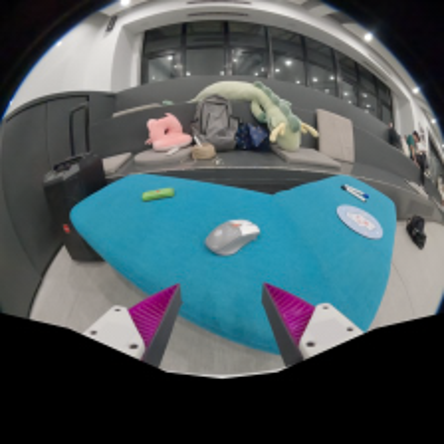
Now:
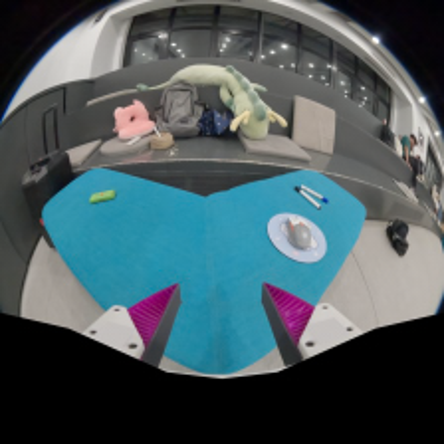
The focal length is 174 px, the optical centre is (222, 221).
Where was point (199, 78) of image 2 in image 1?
[229, 93]
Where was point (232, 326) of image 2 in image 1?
[349, 294]
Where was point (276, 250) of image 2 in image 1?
[352, 231]
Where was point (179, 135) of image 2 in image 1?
[218, 148]
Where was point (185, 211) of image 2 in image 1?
[261, 204]
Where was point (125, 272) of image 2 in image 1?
[219, 262]
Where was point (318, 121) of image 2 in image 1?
[338, 132]
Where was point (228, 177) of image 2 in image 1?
[275, 184]
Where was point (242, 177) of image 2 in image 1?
[288, 184]
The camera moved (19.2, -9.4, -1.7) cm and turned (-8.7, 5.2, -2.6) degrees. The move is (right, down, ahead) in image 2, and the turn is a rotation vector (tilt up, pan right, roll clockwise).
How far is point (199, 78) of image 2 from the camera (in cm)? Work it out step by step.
In image 1: (229, 93)
Lens distortion: too large to triangulate
Depth by eye ≈ 97.7 cm
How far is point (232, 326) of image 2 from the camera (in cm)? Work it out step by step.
In image 1: (349, 294)
Lens distortion: too large to triangulate
Depth by eye ≈ 29.4 cm
